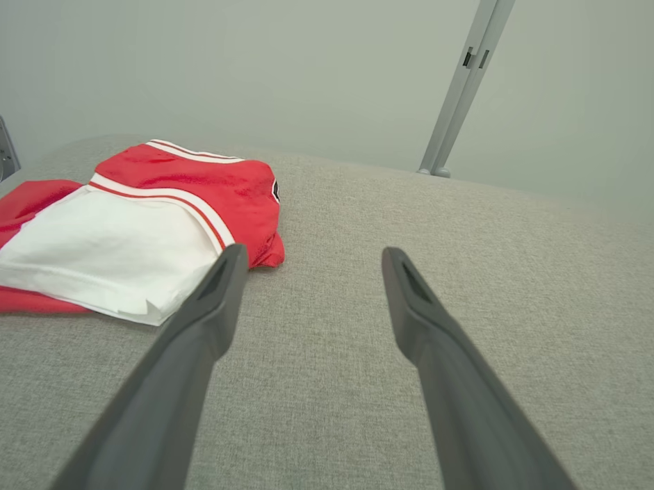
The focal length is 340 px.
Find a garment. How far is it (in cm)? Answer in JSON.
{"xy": [117, 251], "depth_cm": 21.2}
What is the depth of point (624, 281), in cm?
31.1
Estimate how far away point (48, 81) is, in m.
0.667
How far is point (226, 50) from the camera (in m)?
0.632
